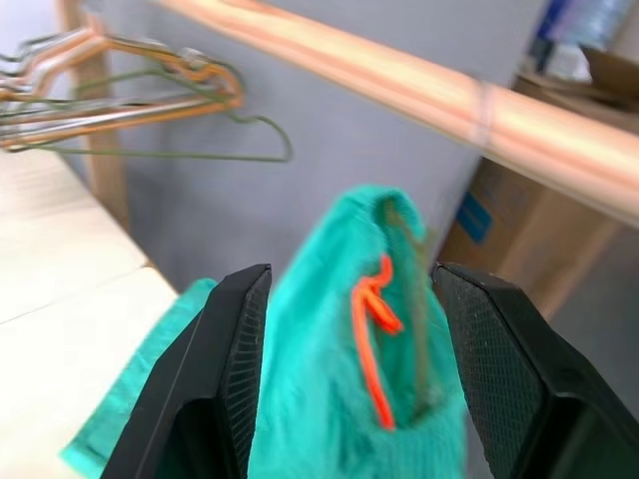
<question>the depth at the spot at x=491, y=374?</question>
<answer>approx. 7.5cm</answer>
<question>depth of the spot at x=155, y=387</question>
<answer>approx. 6.3cm</answer>
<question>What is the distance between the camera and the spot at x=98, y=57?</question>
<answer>approx. 43.1cm</answer>
